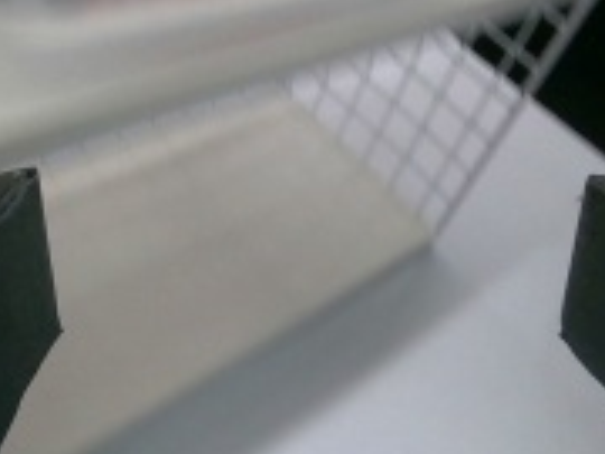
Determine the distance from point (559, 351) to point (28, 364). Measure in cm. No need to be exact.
Approx. 41 centimetres.

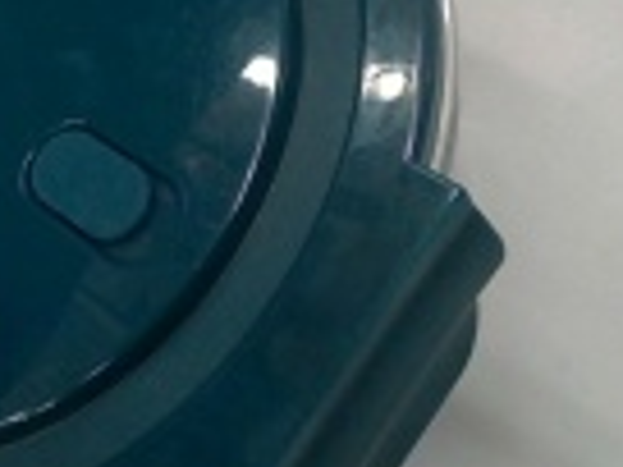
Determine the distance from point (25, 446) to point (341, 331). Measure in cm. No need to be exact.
Approx. 4 centimetres.

